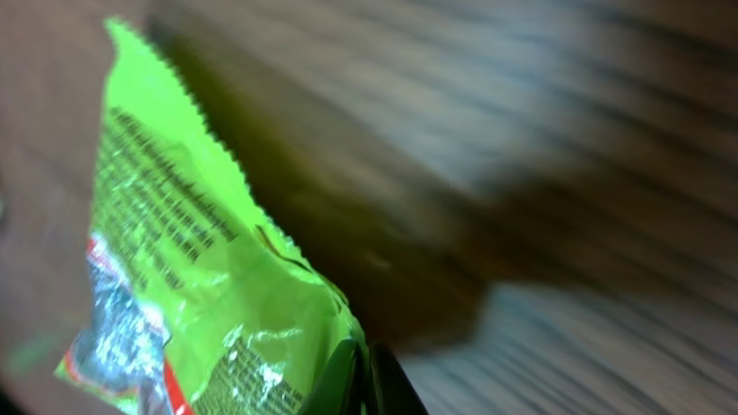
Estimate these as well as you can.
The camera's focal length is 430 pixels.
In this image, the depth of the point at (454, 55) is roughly 3.3 inches.
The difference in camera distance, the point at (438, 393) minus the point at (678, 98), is 2.0 inches.
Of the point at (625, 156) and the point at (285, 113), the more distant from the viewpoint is the point at (285, 113).
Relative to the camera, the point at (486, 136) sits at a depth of 3.4 inches.
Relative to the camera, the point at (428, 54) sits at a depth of 3.4 inches.
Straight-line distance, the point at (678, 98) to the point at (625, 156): 0.5 inches.
